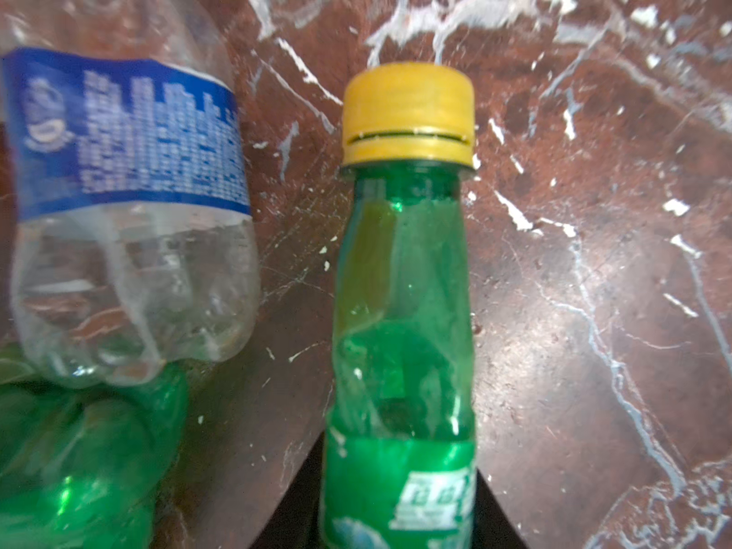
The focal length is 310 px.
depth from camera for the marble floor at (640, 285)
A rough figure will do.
Measured from the camera, the marble floor at (640, 285) is 11 cm away.
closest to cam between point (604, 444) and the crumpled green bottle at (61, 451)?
Looking at point (604, 444) and the crumpled green bottle at (61, 451), what sits nearer the lens is the crumpled green bottle at (61, 451).
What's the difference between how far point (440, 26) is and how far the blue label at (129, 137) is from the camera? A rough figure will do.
Point (440, 26) is farther from the camera than the blue label at (129, 137) by 3 cm.
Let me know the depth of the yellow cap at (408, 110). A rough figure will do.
The range from the camera to the yellow cap at (408, 110) is 6 cm.
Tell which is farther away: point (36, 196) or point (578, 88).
Comparing how far point (36, 196) and point (578, 88) are from the camera, the farther is point (578, 88).
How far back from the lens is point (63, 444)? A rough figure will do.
The distance from the camera to point (63, 444) is 9 cm.
